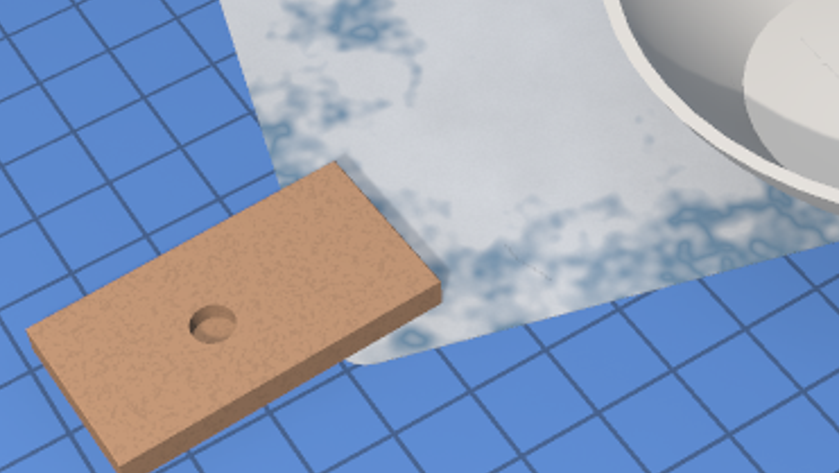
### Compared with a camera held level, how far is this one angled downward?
Roughly 52°

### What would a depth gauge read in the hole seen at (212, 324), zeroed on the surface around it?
Roughly 0.5 cm

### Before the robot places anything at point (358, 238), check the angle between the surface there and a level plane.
Roughly 0°

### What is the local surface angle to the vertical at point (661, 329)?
Roughly 90°

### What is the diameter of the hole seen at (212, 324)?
Roughly 1.2 cm

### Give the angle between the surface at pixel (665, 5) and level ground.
Roughly 53°

